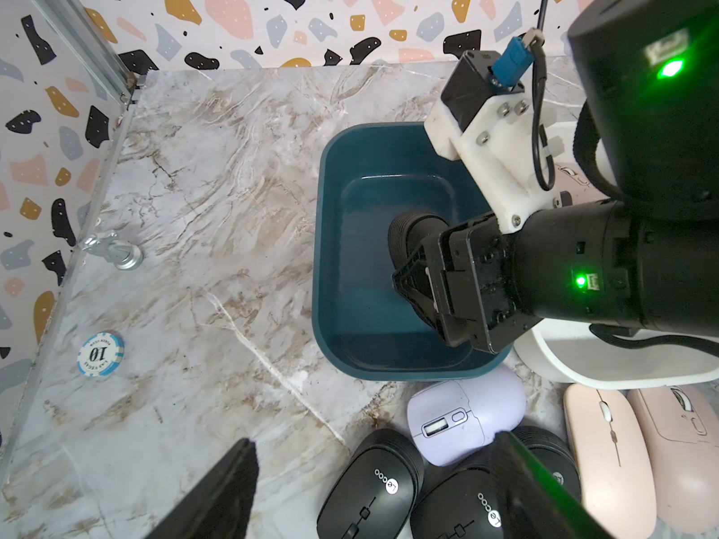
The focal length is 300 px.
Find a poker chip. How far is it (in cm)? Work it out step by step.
Pixel: (99, 352)
Endpoints: (77, 354), (123, 354)
Apparent size = 123 - 77 = 46 px
Physical size ~ 4.5 cm
Distance from the camera = focal length * physical size / apparent size = 300 * 4.5 / 46 = 29.3 cm
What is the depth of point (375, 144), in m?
0.330
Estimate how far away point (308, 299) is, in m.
0.317
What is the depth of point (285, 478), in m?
0.260
